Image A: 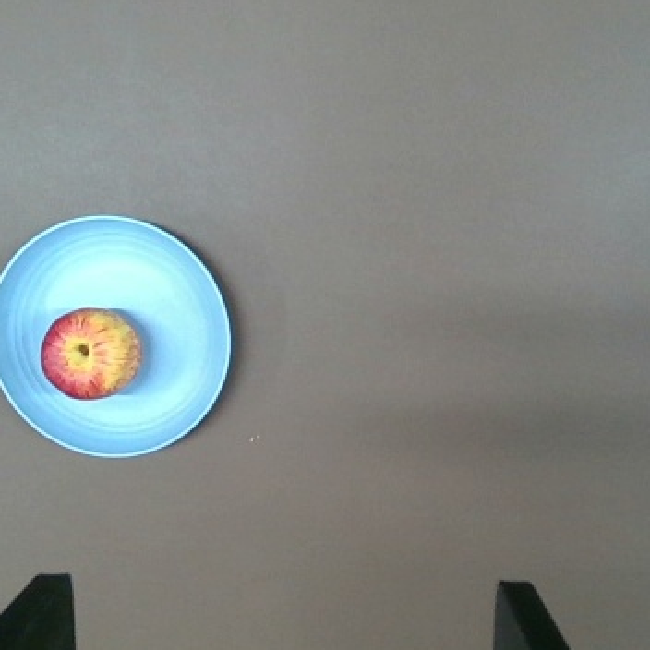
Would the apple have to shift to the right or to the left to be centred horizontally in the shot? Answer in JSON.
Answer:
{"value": "right"}
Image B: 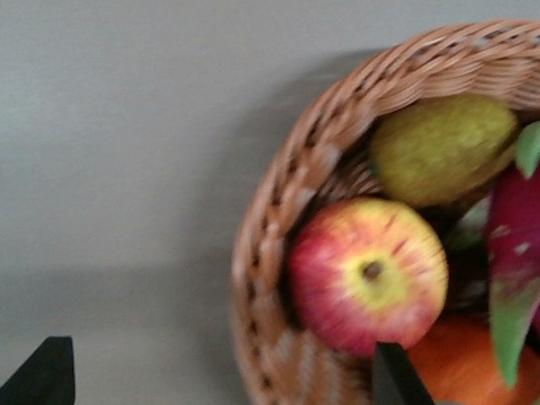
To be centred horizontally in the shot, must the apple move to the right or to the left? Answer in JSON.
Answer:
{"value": "left"}
